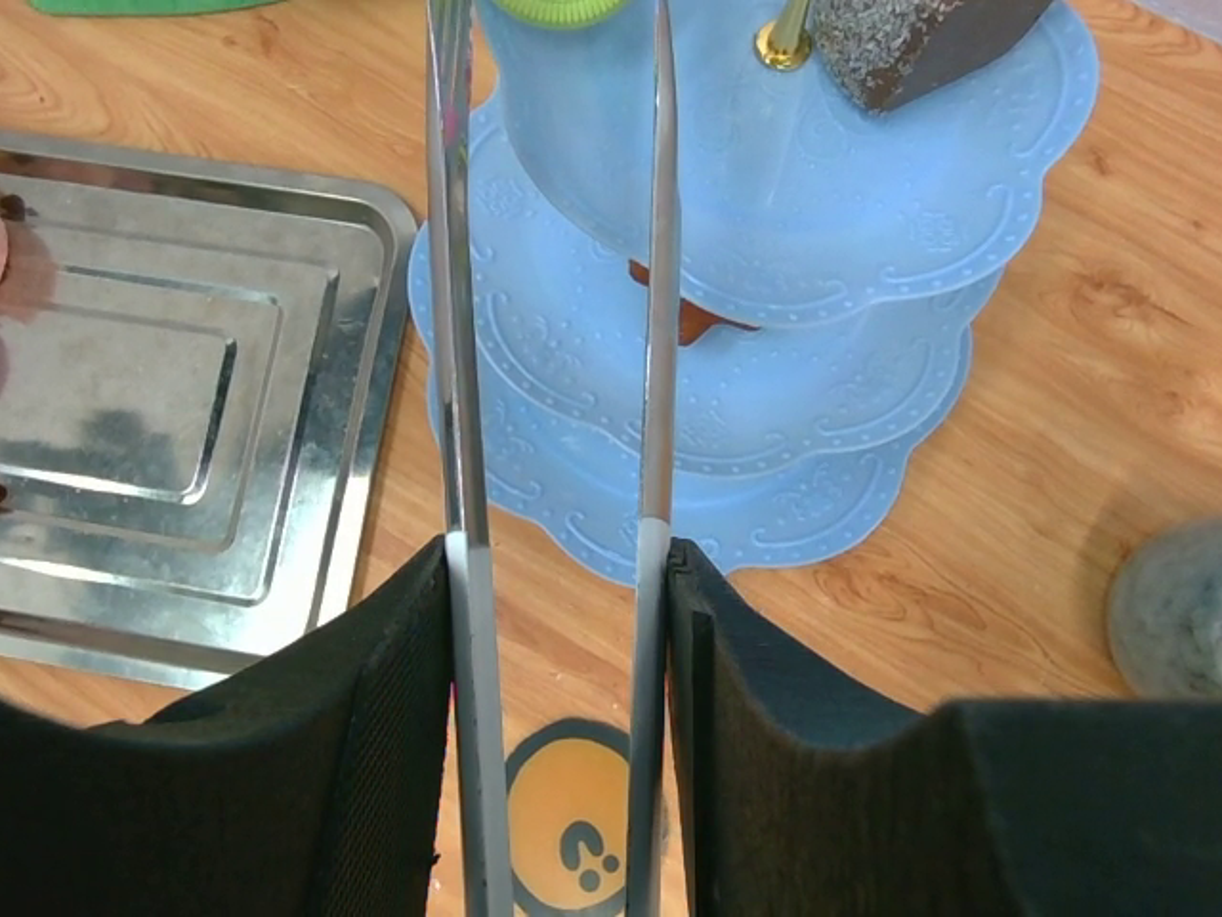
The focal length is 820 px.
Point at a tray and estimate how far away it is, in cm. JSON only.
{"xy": [165, 400], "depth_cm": 41.1}
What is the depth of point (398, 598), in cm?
11.0
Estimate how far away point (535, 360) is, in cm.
28.8
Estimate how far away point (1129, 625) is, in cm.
34.4
